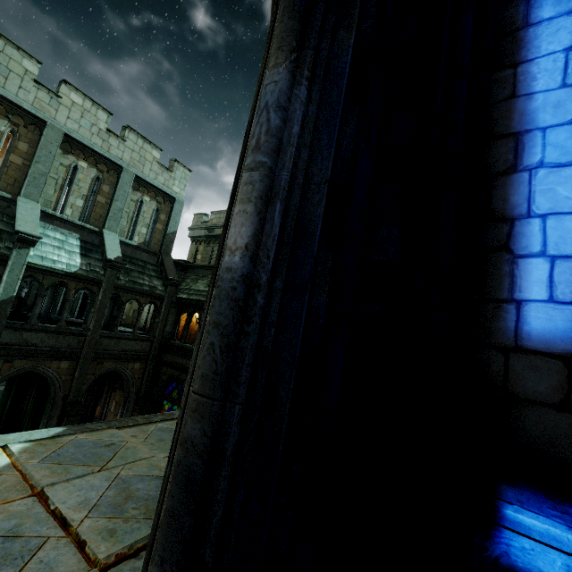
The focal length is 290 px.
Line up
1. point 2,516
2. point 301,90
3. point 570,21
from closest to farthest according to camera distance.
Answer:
point 301,90, point 2,516, point 570,21

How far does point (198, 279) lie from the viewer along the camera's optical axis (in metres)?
16.8

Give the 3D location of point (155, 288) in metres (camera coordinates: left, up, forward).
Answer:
(6.92, -0.12, 15.12)

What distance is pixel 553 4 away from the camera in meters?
2.36

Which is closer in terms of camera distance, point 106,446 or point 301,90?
point 301,90

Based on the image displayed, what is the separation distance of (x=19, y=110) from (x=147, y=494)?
15420 mm

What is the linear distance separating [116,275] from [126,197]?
4.34m

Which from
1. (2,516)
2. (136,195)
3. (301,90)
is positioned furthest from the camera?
(136,195)

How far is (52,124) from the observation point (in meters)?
11.9

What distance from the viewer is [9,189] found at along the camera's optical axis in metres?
11.2

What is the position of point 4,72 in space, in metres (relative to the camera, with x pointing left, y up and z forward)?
(10.54, 7.97, 10.70)

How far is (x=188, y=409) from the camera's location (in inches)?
43.4

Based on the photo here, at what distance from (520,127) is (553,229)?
896 mm

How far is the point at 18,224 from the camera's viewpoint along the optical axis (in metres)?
10.4

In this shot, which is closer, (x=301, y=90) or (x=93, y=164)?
(x=301, y=90)

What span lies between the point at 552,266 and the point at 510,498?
1471mm

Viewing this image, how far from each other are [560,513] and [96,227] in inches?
658

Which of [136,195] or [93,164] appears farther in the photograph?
[136,195]

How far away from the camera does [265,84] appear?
1.33m

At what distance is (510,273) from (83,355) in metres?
14.9

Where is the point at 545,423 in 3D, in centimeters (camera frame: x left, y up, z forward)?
(-162, -86, 179)

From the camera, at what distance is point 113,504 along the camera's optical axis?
2.20 metres

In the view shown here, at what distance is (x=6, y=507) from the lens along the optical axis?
2023mm
